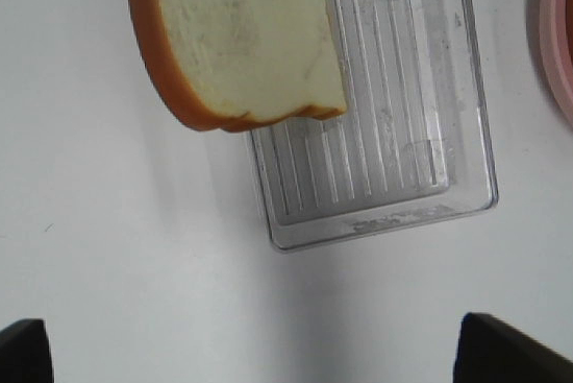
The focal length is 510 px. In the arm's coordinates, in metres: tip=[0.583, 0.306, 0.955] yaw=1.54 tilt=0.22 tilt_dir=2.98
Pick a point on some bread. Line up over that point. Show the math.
Bread: at (240, 60)
Spot straight below the gripper: (237, 217)
Offset right in the picture: about -0.002 m
Offset up in the picture: about 0.088 m
Picture right, in the arm's axes = (cos(yaw), sin(yaw)) = (cos(1.54), sin(1.54)) = (0.031, 1.000)
Picture up, in the arm's axes = (-sin(yaw), cos(yaw)) = (-1.000, 0.031)
Move = offset right * picture right + offset up * picture up = -0.002 * (0.031, 1.000) + 0.088 * (-1.000, 0.031) = (-0.088, 0.001) m
Goal = tip + move = (0.583, 0.306) + (-0.088, 0.001) = (0.495, 0.307) m
Length of the move = sqrt((-0.088)^2 + 0.001^2) = 0.088 m
Lined up to begin with (within 0.02 m)? 0.088 >= 0.02, so no
